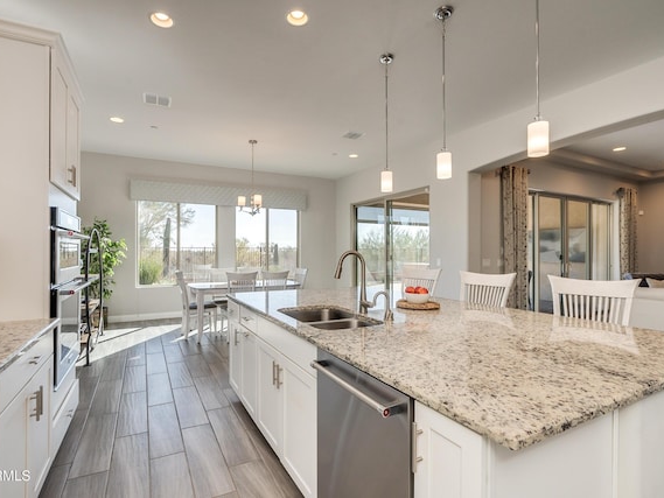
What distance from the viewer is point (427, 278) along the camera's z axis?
3.01 metres

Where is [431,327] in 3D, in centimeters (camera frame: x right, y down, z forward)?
(50, 39, 174)

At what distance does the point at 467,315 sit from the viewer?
2.06 meters

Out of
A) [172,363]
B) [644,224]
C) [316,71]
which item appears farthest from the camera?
[644,224]

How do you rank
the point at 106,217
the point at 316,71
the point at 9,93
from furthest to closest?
the point at 106,217
the point at 316,71
the point at 9,93

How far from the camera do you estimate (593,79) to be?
129 inches

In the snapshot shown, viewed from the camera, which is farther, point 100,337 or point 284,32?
point 100,337

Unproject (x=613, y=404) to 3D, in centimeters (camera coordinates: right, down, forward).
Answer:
(71, 39, 90)

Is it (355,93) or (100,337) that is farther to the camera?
(100,337)

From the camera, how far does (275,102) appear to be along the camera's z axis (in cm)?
368

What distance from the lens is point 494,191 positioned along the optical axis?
517 centimetres

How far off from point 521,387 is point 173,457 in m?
2.08

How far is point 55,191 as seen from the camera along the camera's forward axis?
6.43 feet

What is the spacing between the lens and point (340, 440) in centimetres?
132

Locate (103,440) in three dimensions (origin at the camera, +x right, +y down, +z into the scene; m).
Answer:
(-1.53, 1.28, 2.24)

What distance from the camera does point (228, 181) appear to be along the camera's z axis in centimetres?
671

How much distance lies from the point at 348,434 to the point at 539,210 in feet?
19.8

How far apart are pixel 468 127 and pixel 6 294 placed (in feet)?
15.9

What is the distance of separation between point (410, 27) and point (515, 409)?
258 cm

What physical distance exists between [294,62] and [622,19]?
237cm

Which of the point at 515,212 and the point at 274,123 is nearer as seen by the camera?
the point at 274,123

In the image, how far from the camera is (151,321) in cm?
595

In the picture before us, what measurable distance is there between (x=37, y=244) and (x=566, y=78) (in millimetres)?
4310
